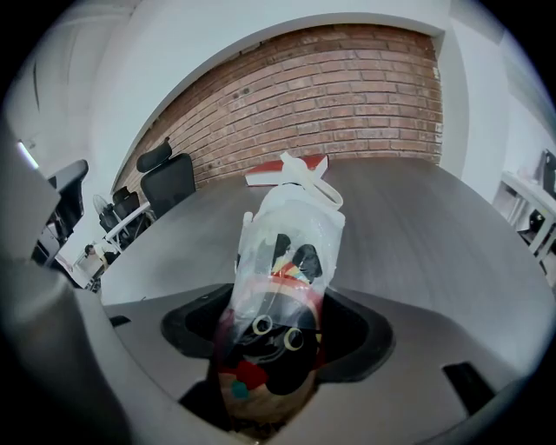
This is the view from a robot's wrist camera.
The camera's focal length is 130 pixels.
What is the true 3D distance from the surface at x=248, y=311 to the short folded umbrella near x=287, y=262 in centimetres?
Taking depth into account, the surface at x=248, y=311 and the short folded umbrella near x=287, y=262 are 3.6 centimeters apart.
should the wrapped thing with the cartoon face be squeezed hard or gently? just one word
gently
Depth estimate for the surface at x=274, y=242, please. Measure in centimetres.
The distance from the camera to the surface at x=274, y=242 is 8.0 centimeters.
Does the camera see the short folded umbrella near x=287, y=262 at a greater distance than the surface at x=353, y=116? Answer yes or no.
no
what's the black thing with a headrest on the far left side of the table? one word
chair
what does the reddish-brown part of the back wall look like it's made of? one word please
brick
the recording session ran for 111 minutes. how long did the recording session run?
it ran for 111 minutes.
